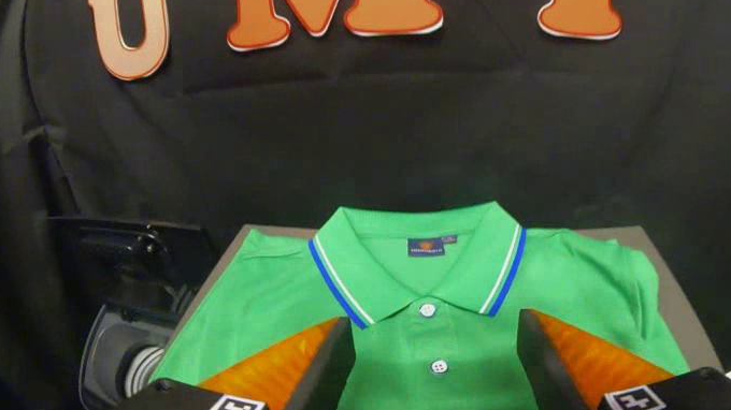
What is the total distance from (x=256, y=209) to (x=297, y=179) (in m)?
0.153

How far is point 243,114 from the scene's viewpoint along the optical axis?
636mm

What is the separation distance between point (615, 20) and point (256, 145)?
73.7cm

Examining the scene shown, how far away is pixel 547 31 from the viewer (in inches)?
17.36

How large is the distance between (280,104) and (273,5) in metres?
0.212

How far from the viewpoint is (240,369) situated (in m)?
0.107

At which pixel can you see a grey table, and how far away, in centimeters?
(682, 308), 22.2 centimeters

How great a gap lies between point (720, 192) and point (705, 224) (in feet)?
0.409

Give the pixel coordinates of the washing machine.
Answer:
(128, 356)

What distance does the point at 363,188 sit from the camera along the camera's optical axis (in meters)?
0.696

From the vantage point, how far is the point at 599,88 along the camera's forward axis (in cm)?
48.2

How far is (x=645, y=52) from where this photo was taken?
0.410 metres

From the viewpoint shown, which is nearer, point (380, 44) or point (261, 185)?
point (380, 44)

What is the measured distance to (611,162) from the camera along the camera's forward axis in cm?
56.7

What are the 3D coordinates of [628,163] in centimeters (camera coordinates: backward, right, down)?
(-55.9, 53.6, -8.8)

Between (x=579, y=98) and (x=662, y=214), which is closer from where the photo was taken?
(x=579, y=98)

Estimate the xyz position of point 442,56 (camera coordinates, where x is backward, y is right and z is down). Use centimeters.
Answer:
(-50.8, 11.8, -27.9)

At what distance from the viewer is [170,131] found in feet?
2.279

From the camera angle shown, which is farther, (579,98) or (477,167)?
(477,167)
